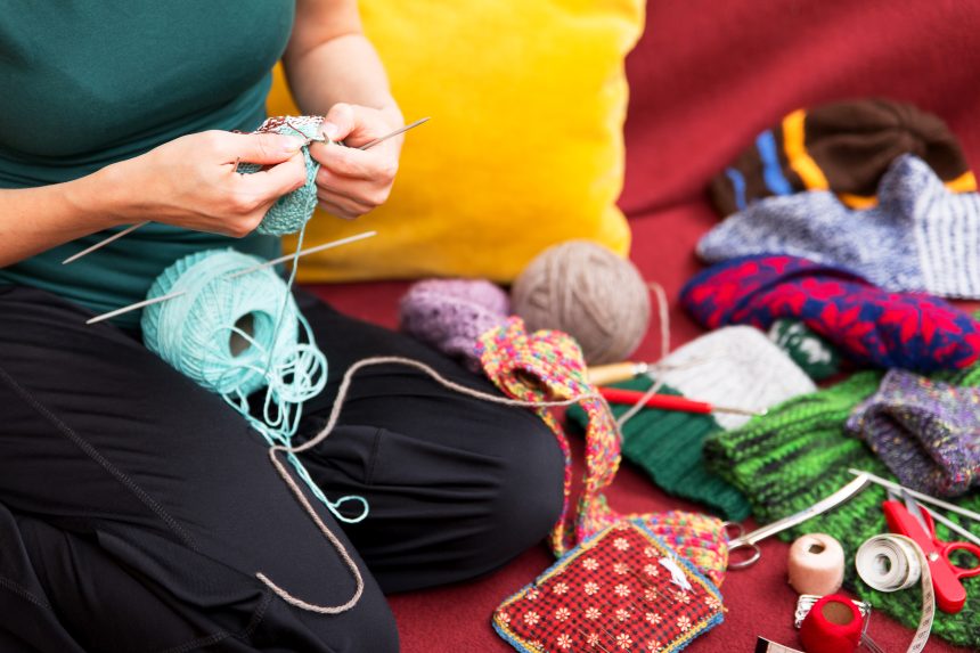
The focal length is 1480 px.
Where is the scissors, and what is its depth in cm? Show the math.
Location: (787, 522)
Edges: (728, 553), (870, 480)
Size in pixels = √((870 - 728)² + (553 - 480)²) = 160 px
True size ≈ 10.8 cm
Distance from the camera = focal length · true size / size in pixels = 1480 · 10.8 / 160 = 99.9 cm
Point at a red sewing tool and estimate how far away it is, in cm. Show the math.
Location: (669, 402)
Edges: (599, 393), (764, 414)
Size in pixels = √((764 - 599)² + (414 - 393)²) = 166 px
True size ≈ 12.4 cm
Distance from the camera = focal length · true size / size in pixels = 1480 · 12.4 / 166 = 110.6 cm
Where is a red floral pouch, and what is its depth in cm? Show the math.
Location: (612, 600)
Edges: (493, 615), (715, 586)
Size in pixels = √((715 - 493)² + (615 - 586)²) = 224 px
True size ≈ 14.1 cm
Distance from the camera = focal length · true size / size in pixels = 1480 · 14.1 / 224 = 93.2 cm
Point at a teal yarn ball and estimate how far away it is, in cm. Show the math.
Location: (221, 320)
Edges: (147, 295), (296, 347)
Size in pixels = √((296 - 147)² + (347 - 295)²) = 158 px
True size ≈ 10.1 cm
Distance from the camera = focal length · true size / size in pixels = 1480 · 10.1 / 158 = 94.6 cm
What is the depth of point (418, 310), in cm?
110.6
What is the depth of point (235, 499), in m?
0.889
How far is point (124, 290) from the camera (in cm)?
94.5
